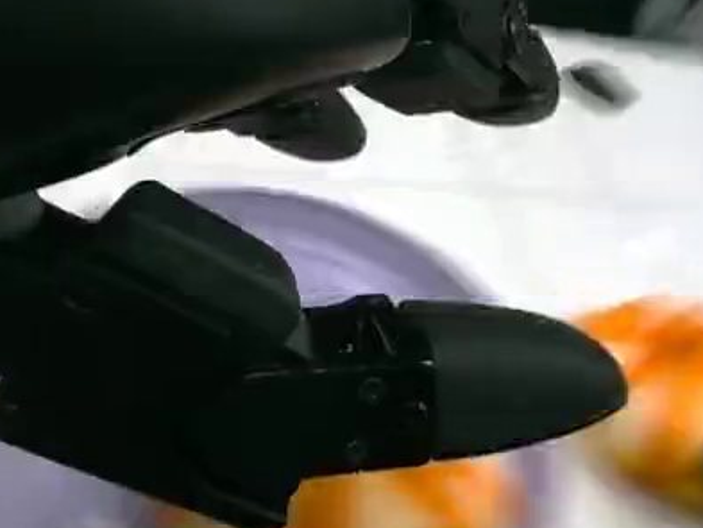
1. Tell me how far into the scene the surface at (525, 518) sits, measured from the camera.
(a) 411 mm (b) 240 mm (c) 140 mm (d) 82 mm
b
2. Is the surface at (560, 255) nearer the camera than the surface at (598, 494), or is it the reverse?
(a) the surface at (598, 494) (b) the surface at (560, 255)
a
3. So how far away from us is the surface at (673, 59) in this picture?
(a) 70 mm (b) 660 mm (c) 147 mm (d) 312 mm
b
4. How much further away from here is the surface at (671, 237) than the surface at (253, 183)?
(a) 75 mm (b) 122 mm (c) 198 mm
a
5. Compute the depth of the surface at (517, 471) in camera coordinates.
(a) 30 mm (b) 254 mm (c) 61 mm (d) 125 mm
b
